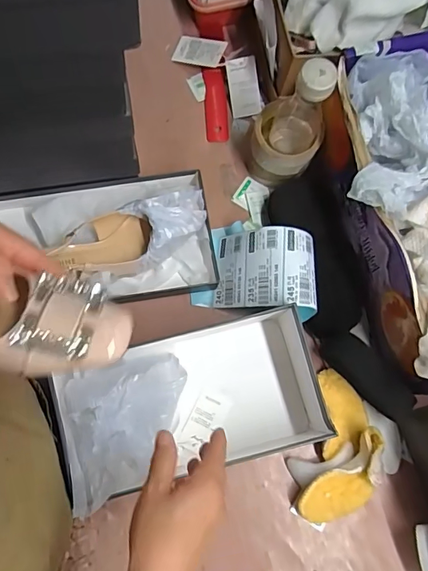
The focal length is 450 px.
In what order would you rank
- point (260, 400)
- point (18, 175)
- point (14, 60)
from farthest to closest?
1. point (260, 400)
2. point (18, 175)
3. point (14, 60)

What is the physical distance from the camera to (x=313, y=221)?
24.89 inches

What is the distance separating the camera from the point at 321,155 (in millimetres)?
603

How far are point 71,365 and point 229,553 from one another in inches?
15.26

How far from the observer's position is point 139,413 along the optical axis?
0.503 meters

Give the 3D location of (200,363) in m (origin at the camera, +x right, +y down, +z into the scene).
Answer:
(-0.019, 0.103, 0.583)

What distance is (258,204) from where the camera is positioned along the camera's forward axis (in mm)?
649

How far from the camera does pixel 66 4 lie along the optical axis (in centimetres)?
30.8

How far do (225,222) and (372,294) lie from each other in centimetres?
21.6

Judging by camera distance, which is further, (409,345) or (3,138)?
(409,345)

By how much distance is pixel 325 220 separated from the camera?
62.6 centimetres

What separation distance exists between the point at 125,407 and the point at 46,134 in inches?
11.95

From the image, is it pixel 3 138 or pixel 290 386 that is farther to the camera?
pixel 290 386

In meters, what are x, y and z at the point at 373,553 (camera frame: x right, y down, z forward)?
(0.193, 0.328, 0.550)

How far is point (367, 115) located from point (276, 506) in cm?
48.0

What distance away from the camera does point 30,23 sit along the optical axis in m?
0.318

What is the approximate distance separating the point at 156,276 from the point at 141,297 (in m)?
0.038

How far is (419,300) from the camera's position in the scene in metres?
0.496

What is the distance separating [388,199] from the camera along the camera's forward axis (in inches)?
19.44

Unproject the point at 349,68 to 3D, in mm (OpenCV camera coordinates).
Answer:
(158, -256, 557)

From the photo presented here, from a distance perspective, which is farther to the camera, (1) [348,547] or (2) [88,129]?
(1) [348,547]

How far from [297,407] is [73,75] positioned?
459 millimetres

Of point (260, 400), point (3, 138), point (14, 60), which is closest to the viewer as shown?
point (14, 60)
